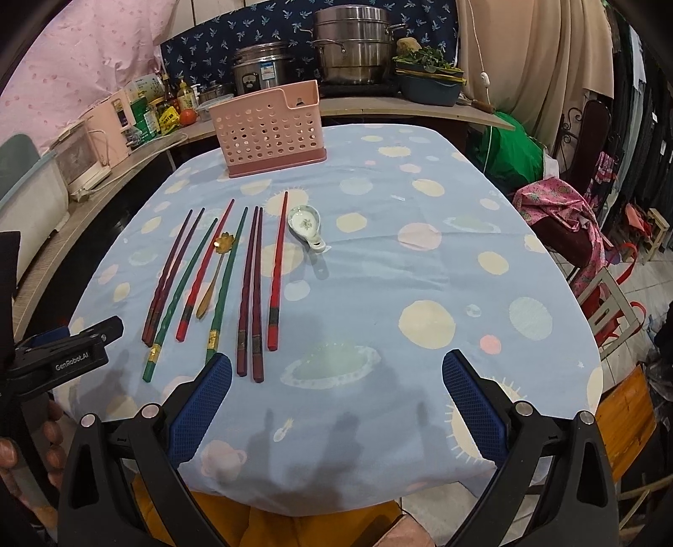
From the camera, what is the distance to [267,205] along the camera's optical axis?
0.343 metres

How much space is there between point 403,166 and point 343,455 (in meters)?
0.400

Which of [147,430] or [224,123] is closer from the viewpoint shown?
[147,430]

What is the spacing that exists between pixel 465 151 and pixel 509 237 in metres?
0.774

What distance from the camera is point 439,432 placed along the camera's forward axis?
147 millimetres

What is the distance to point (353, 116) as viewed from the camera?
0.619 m

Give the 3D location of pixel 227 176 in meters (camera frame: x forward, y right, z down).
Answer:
(0.442, -0.213, -0.206)

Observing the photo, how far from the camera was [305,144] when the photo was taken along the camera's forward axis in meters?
0.397

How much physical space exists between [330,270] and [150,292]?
8.78 inches

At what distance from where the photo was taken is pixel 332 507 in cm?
12.2

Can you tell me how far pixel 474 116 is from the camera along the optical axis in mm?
601

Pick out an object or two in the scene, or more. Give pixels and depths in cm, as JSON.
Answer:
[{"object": "soup spoon", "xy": [307, 227], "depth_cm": 29.5}]

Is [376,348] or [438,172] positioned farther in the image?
[438,172]

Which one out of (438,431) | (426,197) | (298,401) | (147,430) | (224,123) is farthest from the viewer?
(224,123)

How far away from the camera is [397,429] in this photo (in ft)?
0.503

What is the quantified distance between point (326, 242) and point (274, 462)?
8.50 inches

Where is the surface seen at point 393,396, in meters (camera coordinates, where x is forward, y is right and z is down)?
(0.169, 0.039, 0.080)

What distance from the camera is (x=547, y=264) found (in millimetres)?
231
